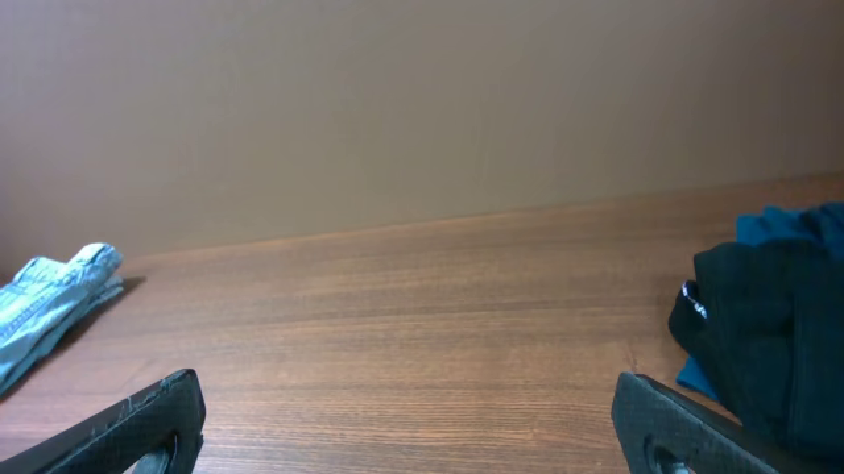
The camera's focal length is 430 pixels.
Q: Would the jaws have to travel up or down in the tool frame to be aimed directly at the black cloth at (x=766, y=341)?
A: down
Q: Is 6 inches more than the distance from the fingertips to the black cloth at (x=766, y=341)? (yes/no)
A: no
